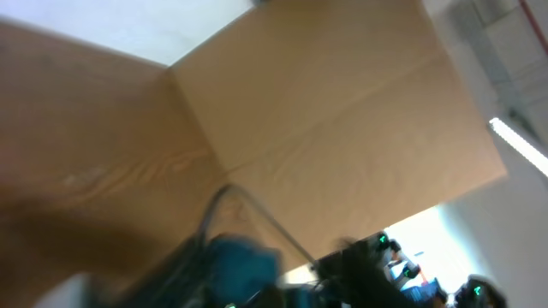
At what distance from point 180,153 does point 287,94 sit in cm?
37.1

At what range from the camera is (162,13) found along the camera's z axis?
0.68m

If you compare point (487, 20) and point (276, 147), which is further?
point (487, 20)

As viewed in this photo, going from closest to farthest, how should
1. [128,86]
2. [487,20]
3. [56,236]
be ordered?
[56,236] < [128,86] < [487,20]

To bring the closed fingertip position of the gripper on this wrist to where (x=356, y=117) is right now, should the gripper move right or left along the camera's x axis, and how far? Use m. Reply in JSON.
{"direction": "right", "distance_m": 0.248}

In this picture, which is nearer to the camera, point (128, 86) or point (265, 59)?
point (128, 86)

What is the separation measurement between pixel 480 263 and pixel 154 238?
3.65 m

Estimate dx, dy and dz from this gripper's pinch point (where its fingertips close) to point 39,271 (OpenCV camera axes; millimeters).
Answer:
(-298, 115, 253)

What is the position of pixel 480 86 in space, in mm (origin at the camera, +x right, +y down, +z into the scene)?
(1935, -638, 2600)

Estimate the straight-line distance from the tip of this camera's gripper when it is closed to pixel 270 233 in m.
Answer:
0.90

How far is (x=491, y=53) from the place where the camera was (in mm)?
2495

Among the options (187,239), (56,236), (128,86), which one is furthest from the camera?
(128,86)

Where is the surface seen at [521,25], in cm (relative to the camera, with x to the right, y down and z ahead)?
(205.1, -108.1, 230.7)

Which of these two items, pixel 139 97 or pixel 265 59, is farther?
pixel 265 59

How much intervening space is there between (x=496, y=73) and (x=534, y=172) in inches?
44.92

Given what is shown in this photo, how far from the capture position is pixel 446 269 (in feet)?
10.14

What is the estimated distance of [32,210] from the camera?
37.2 centimetres

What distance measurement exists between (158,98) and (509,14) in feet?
9.65

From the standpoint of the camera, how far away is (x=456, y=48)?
2.57 metres

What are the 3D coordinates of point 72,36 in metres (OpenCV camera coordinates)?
(-0.441, -0.255, 0.595)

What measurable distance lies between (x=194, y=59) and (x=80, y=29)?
0.37 meters

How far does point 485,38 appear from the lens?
2.40 m

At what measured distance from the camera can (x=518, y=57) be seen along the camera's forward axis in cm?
236.5

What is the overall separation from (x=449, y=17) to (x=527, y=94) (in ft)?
3.16

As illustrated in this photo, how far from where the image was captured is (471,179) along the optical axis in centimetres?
82.7

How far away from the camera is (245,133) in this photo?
0.93 metres

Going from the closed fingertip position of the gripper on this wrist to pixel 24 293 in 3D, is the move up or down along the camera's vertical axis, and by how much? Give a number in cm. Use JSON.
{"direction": "down", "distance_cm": 13.0}
